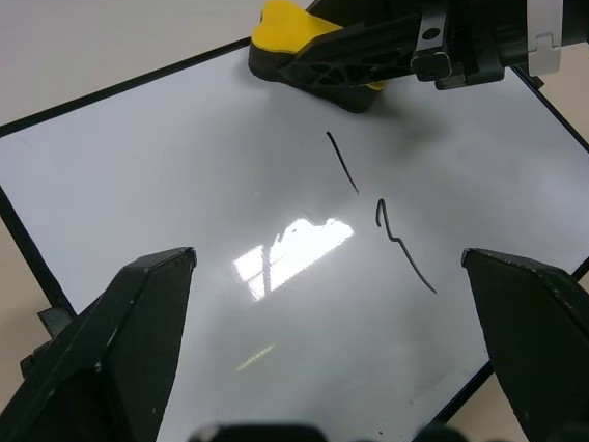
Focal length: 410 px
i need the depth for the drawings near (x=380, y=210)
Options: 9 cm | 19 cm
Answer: 19 cm
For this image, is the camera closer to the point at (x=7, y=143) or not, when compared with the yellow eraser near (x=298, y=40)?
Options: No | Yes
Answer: Yes
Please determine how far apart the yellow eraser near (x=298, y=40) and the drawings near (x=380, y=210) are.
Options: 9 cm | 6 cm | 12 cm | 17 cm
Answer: 9 cm
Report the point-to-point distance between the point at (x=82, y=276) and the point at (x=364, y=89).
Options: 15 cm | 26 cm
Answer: 15 cm
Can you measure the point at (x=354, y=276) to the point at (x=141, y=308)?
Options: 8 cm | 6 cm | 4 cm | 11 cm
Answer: 11 cm
